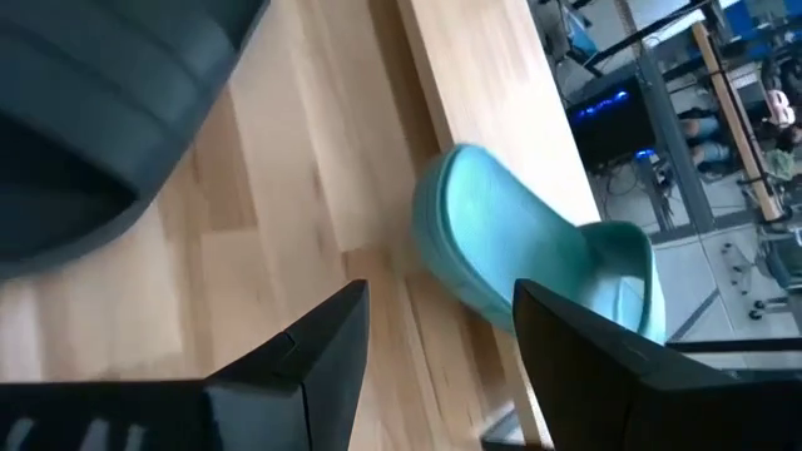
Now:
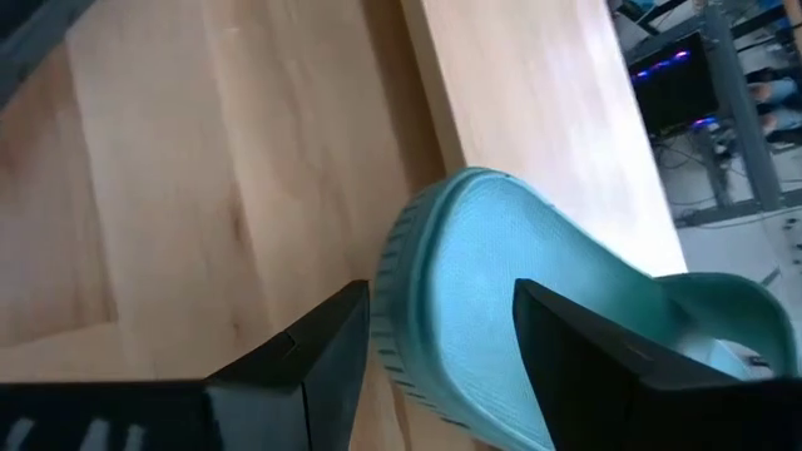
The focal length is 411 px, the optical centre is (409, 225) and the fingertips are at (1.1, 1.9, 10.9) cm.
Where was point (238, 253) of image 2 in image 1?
[319, 202]
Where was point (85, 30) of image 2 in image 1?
[240, 72]
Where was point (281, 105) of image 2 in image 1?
[336, 113]
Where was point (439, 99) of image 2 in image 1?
[434, 103]
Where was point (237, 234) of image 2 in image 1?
[317, 192]
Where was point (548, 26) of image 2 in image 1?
[501, 54]
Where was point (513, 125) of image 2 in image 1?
[482, 124]
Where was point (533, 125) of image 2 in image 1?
[496, 126]
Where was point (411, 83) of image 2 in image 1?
[411, 98]
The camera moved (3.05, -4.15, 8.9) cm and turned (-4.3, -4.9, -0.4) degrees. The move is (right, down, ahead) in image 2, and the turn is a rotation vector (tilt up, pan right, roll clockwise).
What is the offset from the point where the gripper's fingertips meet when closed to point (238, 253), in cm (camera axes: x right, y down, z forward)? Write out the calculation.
Match in image 1: (319, 202)
Lens distortion: small
Without the rotation = (319, 202) rotated by (4.3, 4.9, 0.4) degrees = (355, 171)
Parallax in x = 355 − 238 = 117 px
Pixels from centre = 355 − 409 = -54 px
Depth = (focal length × move right − pixels from centre × move ahead) / parallax = (411 × 3.05 − (-54) × 8.9) / 117 = (1253.55 − (-480.6)) / 117 = 1734.15 / 117 = 14.8 cm
Right of the camera = (x − centre x) × depth / focal length = (238 − 409) × 14.8 / 411 = -6.2 cm
Down from the camera = (y − centre y) × depth / focal length = (253 − 225) × 14.8 / 411 = 1.0 cm
From the fingertips = (right, down, depth) − fingertips = (-6.2, 1.0, 14.8) − (1.1, 1.9, 10.9) = (-7.3, -0.9, 3.9) cm
Between the fingers? no
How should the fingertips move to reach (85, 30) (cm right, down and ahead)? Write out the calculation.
Match in image 1: (240, 72)
Lens distortion: small
Without the rotation = (240, 72) rotated by (4.3, 4.9, 0.4) degrees = (276, 40)
Parallax in x = 276 − 85 = 191 px
Pixels from centre = 276 − 409 = -133 px
Depth = (focal length × move right − pixels from centre × move ahead) / parallax = (411 × 3.05 − (-133) × 8.9) / 191 = (1253.55 − (-1183.7)) / 191 = 2437.25 / 191 = 12.8 cm
Right of the camera ≈ -10.3 cm
Down from the camera ≈ -6.1 cm
From the fingertips = (right, down, depth) − fingertips = (-10.3, -6.1, 12.8) − (1.1, 1.9, 10.9) = (-11.4, -8.0, 1.9) cm
Between the fingers? no
